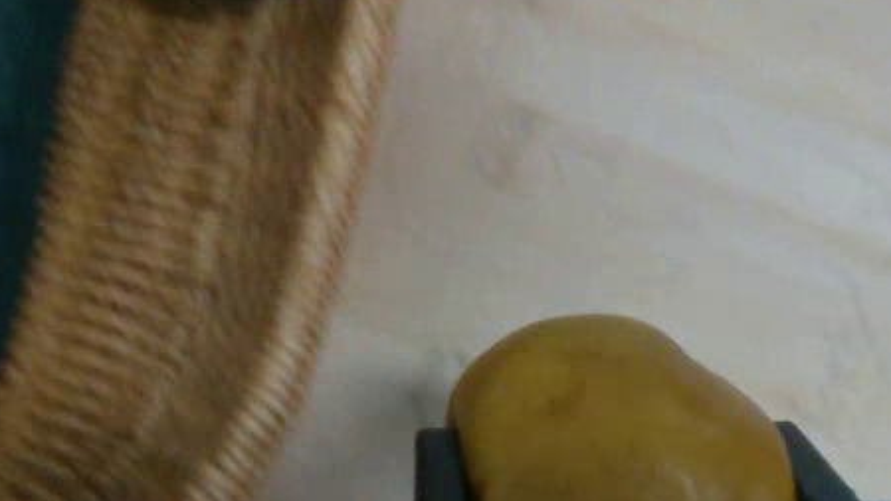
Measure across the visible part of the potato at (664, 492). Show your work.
Actual size ~ 4.5 cm
Edge pixels: (475, 500), (795, 487)
Size in the image = sqrt((795 - 475)**2 + (500 - 487)**2) = 320 px
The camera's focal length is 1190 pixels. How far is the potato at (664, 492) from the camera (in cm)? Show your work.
Distance = focal length * actual size / size in the image = 1190 * 4.5 / 320 = 16.7 cm
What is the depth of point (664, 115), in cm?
32.1
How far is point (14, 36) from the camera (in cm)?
28.1
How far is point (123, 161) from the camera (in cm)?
31.0
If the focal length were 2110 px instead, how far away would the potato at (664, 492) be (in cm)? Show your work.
Distance = focal length * actual size / size in the image = 2110 * 4.5 / 320 = 29.7 cm
